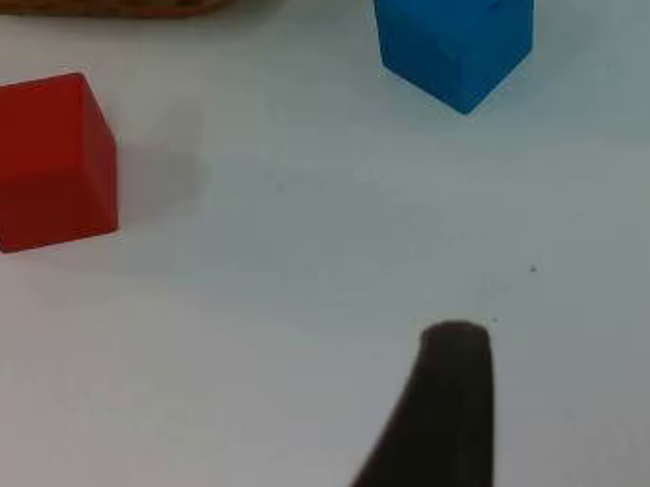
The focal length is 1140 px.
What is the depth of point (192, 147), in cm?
49.7
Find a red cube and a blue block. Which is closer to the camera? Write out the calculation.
Red cube: pixel (36, 173), depth ≈ 42.8 cm
Blue block: pixel (457, 6), depth ≈ 47.2 cm
Depths: 42.8 < 47.2
Closer to the camera: red cube
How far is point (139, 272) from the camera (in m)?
0.457
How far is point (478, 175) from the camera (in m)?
0.477
